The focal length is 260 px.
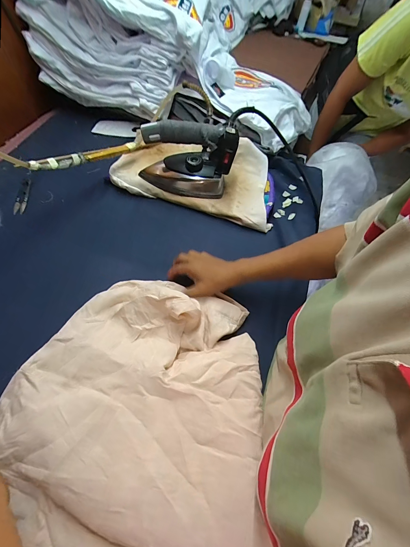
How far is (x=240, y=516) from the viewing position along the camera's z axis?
308mm

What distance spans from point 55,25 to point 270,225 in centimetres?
69.8

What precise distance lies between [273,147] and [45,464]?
757 millimetres

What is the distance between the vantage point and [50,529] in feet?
1.000

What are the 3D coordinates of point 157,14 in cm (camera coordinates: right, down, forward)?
(-11.1, -59.9, 59.1)

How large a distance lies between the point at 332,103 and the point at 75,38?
780 millimetres

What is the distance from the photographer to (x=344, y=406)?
0.198 m

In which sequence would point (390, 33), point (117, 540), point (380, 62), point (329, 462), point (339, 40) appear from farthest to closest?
point (339, 40)
point (380, 62)
point (390, 33)
point (117, 540)
point (329, 462)

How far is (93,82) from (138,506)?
0.890 metres

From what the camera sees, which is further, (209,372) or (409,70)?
(409,70)

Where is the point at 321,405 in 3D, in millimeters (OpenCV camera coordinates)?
(102, 115, 223)

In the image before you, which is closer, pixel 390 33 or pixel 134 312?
pixel 134 312

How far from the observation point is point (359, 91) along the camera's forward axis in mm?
816

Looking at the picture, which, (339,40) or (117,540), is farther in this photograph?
(339,40)

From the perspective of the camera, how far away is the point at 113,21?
0.607 metres

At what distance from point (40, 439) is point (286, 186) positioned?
68.0 cm

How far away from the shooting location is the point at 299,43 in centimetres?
125.9

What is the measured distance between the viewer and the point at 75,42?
628 mm

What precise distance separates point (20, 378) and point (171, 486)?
0.258 metres

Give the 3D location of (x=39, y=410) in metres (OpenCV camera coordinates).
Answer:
(-0.220, 0.182, 0.340)

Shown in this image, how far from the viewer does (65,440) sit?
0.320 m

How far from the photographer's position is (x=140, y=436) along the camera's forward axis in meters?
0.336

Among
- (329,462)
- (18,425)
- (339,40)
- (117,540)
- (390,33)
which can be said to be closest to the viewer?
(329,462)
